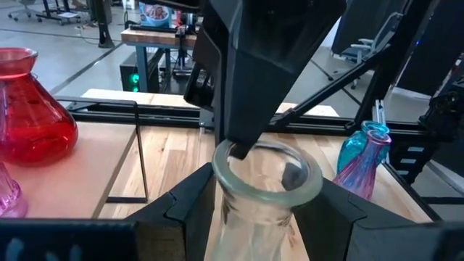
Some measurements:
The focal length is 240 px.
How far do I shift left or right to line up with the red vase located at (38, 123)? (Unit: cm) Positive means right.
-19
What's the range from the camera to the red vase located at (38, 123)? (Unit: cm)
21
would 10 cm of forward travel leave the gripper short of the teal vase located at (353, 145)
Yep.
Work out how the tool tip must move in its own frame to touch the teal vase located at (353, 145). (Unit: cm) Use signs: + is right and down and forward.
[+20, +11, +29]
